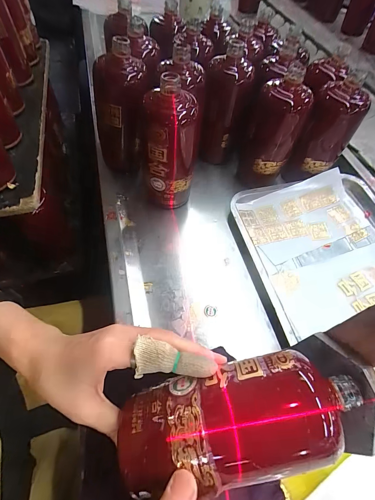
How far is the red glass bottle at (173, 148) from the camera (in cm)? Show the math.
Endpoints: (170, 71), (170, 209)
True size ≈ 20.1 cm
Size in pixels = 209 − 71 = 138 px
Focal length ≈ 270 px
Depth = focal length × true size ÷ size in pixels = 270 × 20.1 ÷ 138 = 39.3 cm
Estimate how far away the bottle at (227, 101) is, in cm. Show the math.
Endpoints: (235, 39), (217, 165)
True size ≈ 22.1 cm
Size in pixels = √((235 − 217)² + (165 − 39)²) = 127 px
Depth = focal length × true size ÷ size in pixels = 270 × 22.1 ÷ 127 = 47.0 cm
